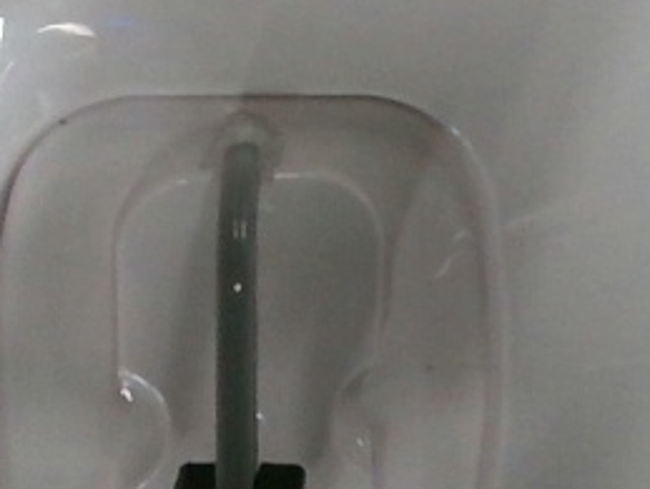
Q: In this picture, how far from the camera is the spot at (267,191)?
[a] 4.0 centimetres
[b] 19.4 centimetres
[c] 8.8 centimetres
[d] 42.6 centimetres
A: b
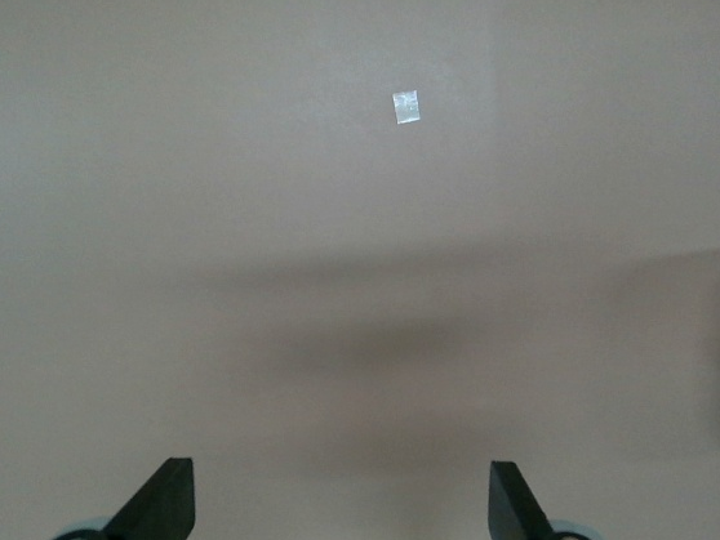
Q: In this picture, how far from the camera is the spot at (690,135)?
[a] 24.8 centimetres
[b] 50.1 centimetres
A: b
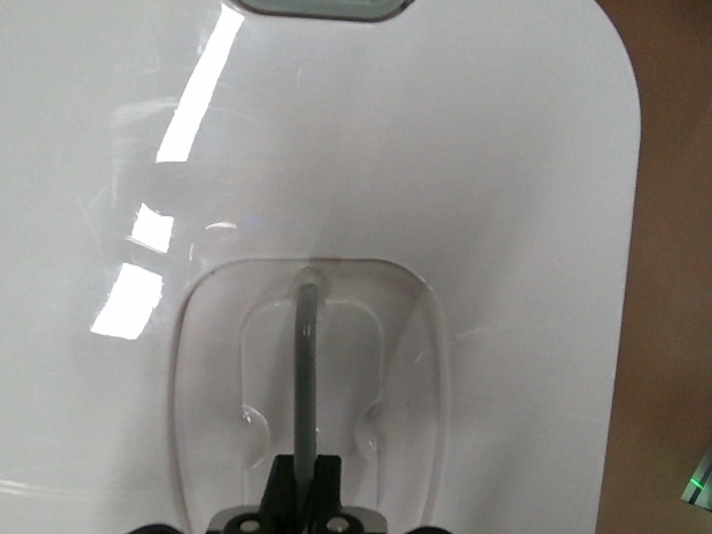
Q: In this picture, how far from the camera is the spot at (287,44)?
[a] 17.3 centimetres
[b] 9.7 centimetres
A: a
